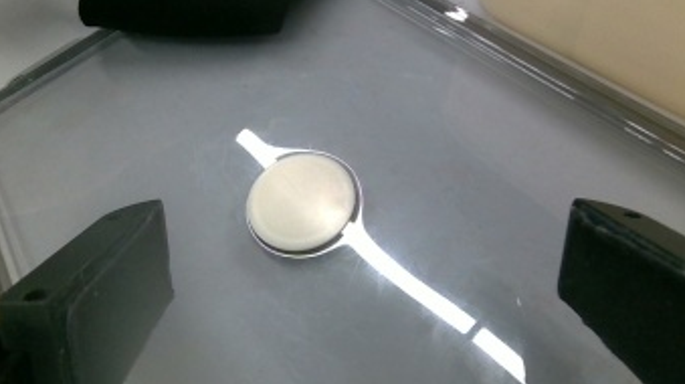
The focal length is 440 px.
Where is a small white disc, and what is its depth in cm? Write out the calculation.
Position in the image: (302, 197)
Endpoints: (247, 203), (354, 203)
Apparent span = 354 - 247 = 107 px
True span ~ 3.5 cm
Depth = focal length * true span / apparent span = 440 * 3.5 / 107 = 14.4 cm
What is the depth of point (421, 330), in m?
0.12
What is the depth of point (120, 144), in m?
0.18
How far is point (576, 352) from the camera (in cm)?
11.1
